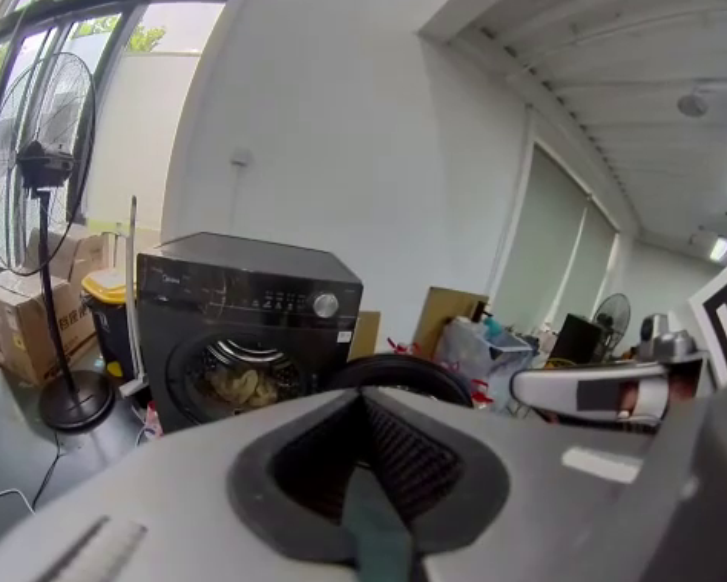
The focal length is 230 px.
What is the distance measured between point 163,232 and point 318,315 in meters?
1.06

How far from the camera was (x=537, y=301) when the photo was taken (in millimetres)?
2459

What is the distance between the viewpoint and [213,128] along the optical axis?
875 millimetres

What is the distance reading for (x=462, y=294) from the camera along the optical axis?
1.70 m

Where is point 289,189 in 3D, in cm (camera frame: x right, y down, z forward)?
(-38.7, -53.0, 110.6)

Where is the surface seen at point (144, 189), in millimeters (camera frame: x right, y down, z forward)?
(-1345, -615, 1008)

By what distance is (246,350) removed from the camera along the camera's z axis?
40.04 inches

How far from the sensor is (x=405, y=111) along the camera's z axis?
114.7cm

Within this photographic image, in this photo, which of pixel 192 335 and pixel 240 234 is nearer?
pixel 192 335

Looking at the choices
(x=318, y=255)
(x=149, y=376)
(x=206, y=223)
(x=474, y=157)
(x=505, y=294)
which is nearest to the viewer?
(x=149, y=376)

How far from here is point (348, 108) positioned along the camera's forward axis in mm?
1051

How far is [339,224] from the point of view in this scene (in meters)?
1.25

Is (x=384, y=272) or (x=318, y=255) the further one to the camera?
(x=384, y=272)

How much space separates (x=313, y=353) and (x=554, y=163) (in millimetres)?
2953

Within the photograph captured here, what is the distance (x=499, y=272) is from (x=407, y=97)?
1.48 meters

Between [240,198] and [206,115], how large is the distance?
19.01 inches

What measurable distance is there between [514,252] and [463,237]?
85.8 cm

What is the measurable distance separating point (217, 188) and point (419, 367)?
121.2 cm

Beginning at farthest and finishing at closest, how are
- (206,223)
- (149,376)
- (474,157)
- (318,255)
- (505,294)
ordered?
(505,294) > (474,157) > (206,223) > (318,255) > (149,376)

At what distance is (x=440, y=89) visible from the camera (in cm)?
115.8

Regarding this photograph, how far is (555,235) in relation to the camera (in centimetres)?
220.9

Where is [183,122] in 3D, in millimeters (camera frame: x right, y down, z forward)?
(-904, -848, 803)
